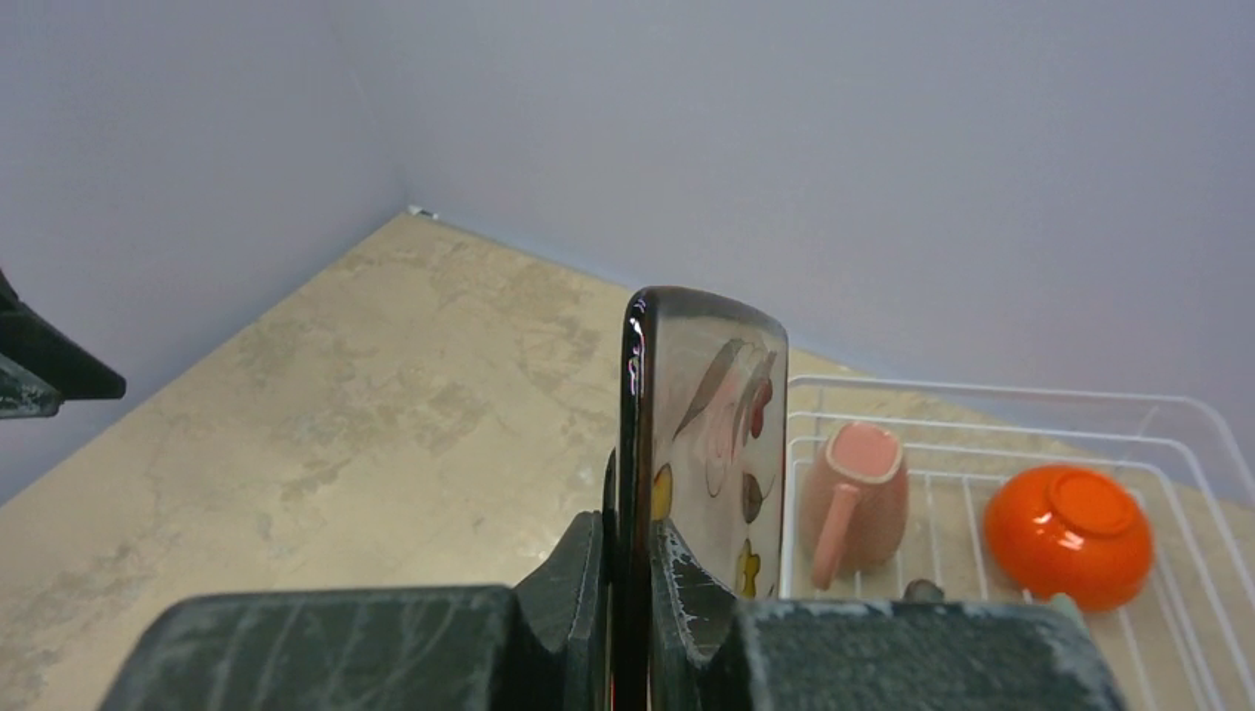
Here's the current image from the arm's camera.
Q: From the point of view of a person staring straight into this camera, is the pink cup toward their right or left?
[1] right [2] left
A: [2]
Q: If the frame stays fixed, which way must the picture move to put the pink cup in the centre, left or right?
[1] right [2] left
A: [2]
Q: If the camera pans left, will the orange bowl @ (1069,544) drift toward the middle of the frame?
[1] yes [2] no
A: [2]
